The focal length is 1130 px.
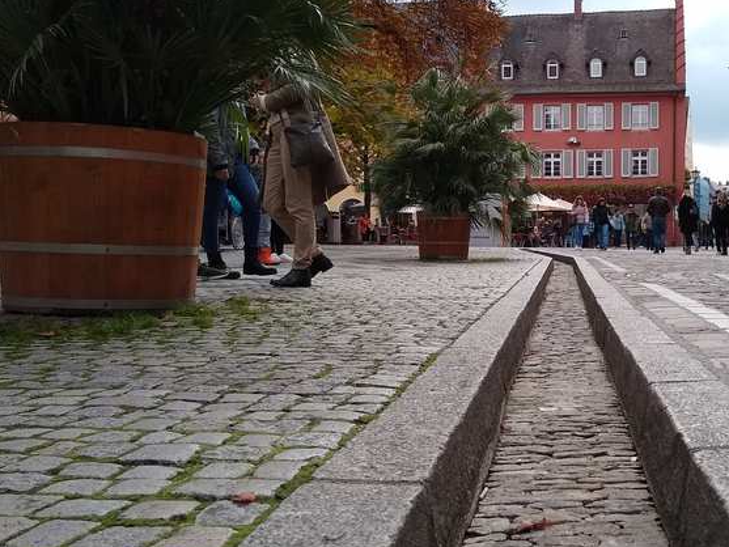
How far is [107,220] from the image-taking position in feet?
20.9

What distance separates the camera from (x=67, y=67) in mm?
6443

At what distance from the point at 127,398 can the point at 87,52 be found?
2.97 metres

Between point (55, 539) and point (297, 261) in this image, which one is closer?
point (55, 539)

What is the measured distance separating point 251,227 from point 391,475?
854cm

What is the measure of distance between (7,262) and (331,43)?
2242 mm

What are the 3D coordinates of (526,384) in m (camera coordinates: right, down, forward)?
(0.82, 0.56, 5.70)

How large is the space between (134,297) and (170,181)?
0.70m

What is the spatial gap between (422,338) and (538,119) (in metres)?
66.4

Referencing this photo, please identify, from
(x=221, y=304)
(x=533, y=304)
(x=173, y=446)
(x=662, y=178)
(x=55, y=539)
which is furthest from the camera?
(x=662, y=178)

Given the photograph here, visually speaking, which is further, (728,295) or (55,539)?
(728,295)

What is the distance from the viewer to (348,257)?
19585 millimetres

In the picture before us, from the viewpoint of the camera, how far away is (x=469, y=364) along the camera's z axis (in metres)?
4.51

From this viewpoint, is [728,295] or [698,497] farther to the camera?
[728,295]

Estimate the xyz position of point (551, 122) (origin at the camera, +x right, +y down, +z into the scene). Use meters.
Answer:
(11.69, -9.45, 70.49)

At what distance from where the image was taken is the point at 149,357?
5044mm

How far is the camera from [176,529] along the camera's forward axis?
236 centimetres

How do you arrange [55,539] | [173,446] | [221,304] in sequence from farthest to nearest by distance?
[221,304] → [173,446] → [55,539]

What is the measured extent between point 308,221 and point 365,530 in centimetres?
705

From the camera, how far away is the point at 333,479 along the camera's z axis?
8.62ft

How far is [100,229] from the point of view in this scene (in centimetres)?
637

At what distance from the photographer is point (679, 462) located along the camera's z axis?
3.05 metres

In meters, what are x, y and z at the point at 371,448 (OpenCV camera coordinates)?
(0.02, 0.46, 2.96)
